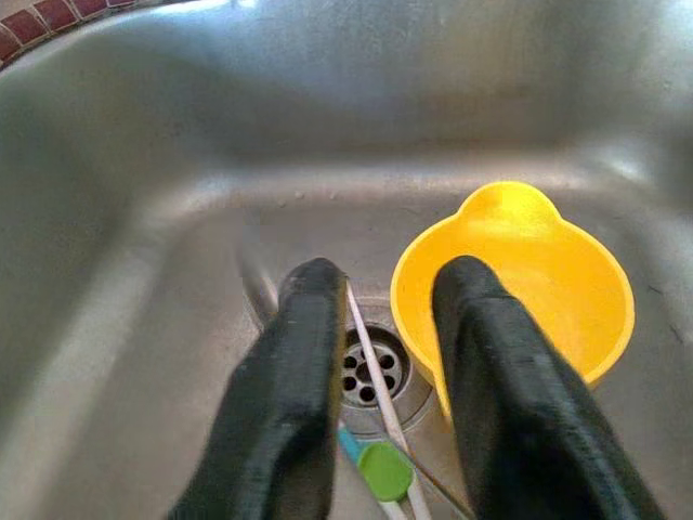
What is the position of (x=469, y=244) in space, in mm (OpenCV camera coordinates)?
(66, -6, 224)

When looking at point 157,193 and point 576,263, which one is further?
point 157,193

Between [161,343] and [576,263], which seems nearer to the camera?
[576,263]

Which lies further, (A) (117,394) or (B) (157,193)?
(B) (157,193)

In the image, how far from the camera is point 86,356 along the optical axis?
0.911 feet

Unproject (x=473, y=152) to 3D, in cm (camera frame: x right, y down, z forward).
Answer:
(8.9, -7.0, 29.4)

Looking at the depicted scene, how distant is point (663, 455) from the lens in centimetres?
19.9

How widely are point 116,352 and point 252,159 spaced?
6.34 inches

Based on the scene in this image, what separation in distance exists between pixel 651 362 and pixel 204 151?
30.8 centimetres

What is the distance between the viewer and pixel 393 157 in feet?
1.009

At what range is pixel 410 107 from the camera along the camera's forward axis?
27.5 cm

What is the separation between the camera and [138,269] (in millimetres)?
306

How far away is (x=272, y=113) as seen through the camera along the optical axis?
292 millimetres

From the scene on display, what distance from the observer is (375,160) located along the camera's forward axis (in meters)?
0.310

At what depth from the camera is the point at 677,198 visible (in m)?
0.253

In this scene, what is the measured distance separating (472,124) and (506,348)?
0.242m

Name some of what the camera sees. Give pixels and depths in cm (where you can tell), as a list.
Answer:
- thin white utensil [374,374]
- yellow cup [541,282]: 21.2 cm

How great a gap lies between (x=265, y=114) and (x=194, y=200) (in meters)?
0.088
